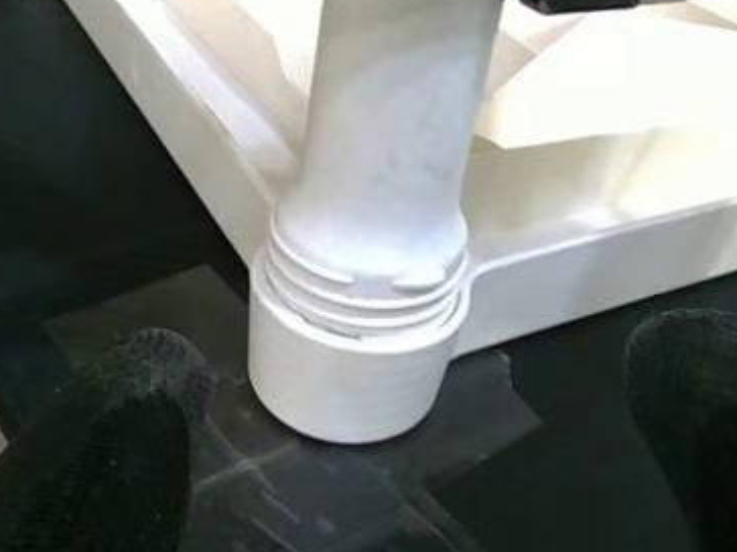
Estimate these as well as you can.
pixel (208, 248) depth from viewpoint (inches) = 10
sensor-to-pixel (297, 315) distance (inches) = 7
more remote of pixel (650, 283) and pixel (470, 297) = pixel (650, 283)
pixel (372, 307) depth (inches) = 7
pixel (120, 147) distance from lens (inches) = 12
